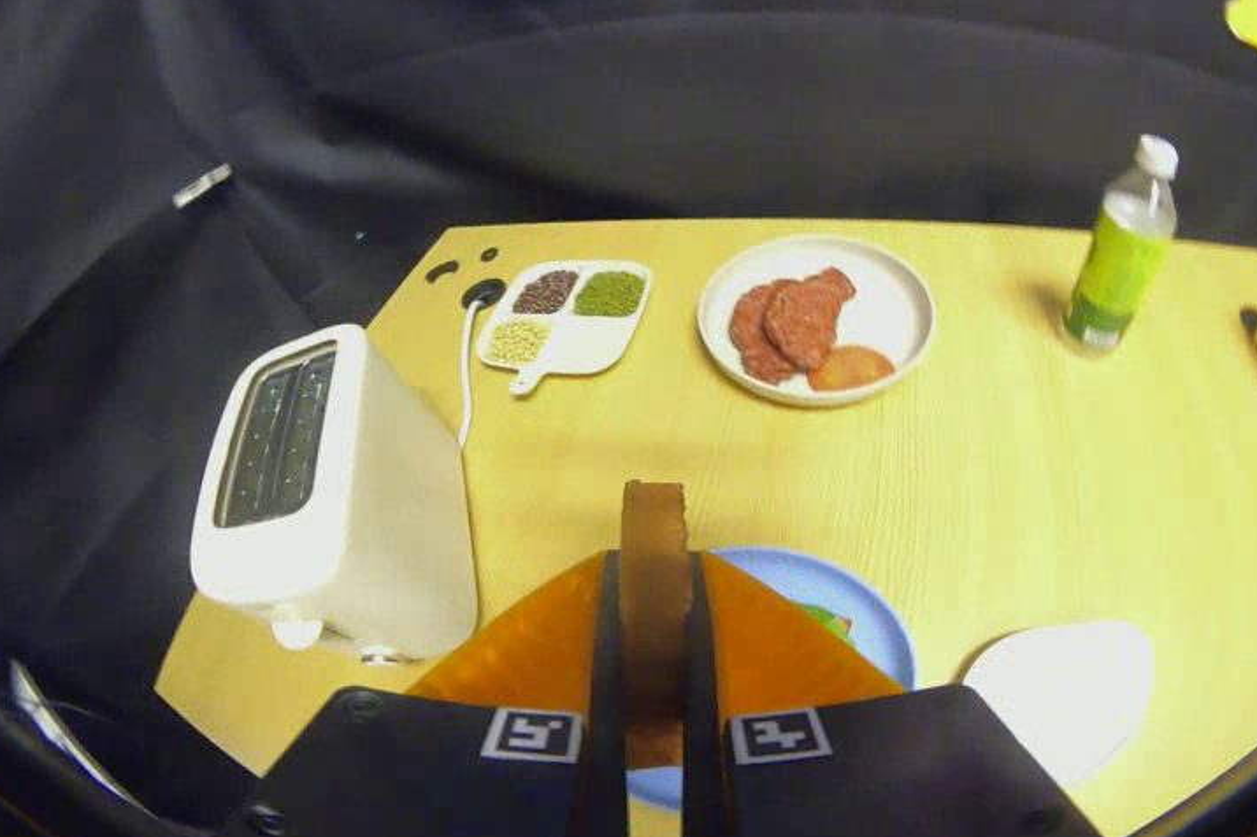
Q: what move in the camera's directions, left/right, up/down and forward/back, gets the blue plate @ (x=801, y=576) to where the small divided dish @ (x=559, y=327) is? (in centimeters) Count right and up and forward as positive. Return JSON.
A: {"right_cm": -18.2, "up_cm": 17.6, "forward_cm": 22.7}
Q: Toward which side of the frame must the small divided dish @ (x=559, y=327) be moved to get to the toaster? Say left or right. Return JSON.
A: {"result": "left"}
Q: Is the toaster a place that the small divided dish @ (x=559, y=327) reaches by moving closer to the camera or farther from the camera? Return JSON.
A: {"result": "closer"}
Q: I'm curious, is the small divided dish @ (x=559, y=327) narrower than 10 cm? Return JSON.
A: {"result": false}
Q: Take the toaster as the reference point: in the frame, is the small divided dish @ (x=559, y=327) up or down from it? Return JSON.
A: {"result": "up"}
